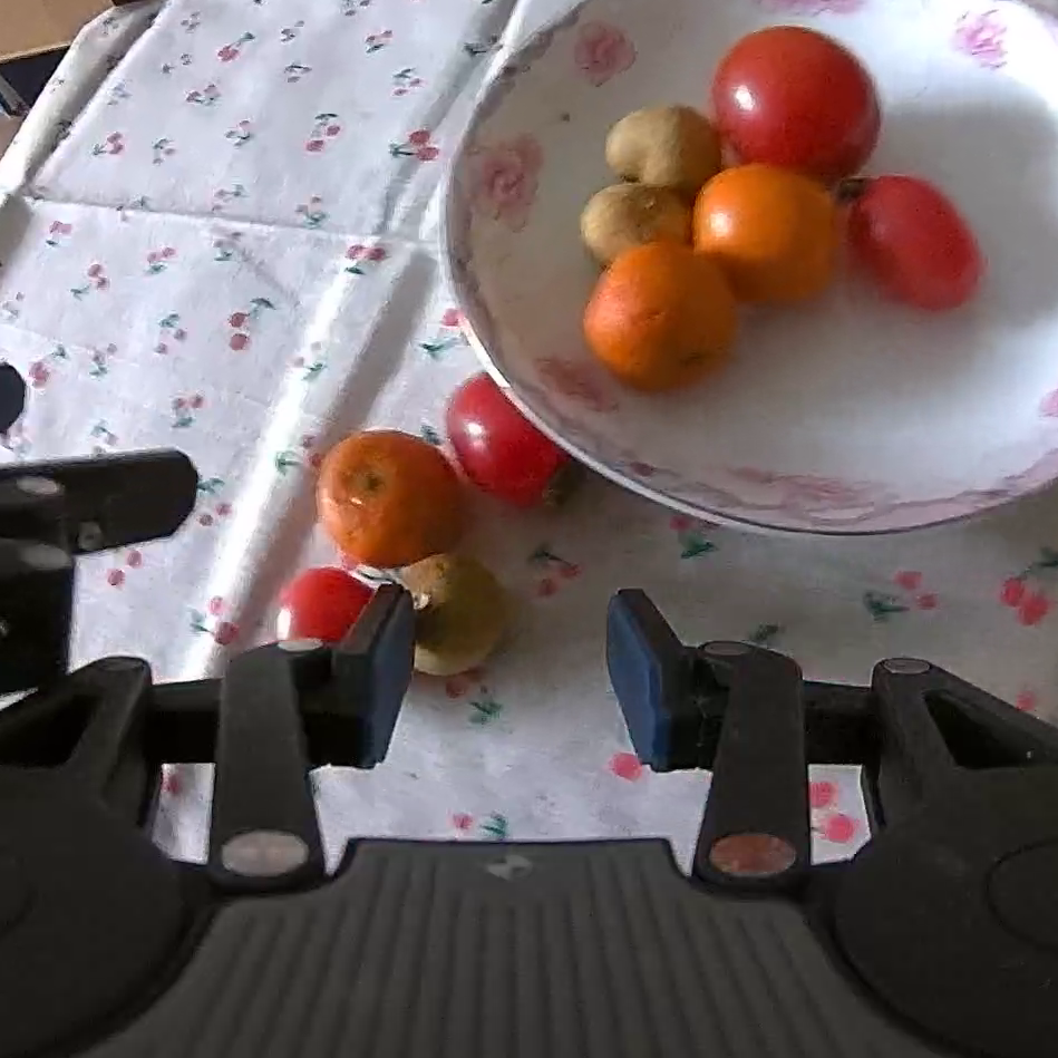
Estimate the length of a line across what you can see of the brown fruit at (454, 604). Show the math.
Real size ≈ 2.5 cm
Edge pixels: (440, 554), (472, 670)
Apparent size = √((472 - 440)² + (670 - 554)²) = 120 px
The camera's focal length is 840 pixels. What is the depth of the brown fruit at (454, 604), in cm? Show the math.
Distance = focal length · real size / apparent size = 840 · 2.5 / 120 = 17.5 cm
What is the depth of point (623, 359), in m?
0.173
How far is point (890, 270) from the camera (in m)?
0.171
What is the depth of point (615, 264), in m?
0.174
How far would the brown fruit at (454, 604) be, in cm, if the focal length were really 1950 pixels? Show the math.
Distance = focal length · real size / apparent size = 1950 · 2.5 / 120 = 40.6 cm
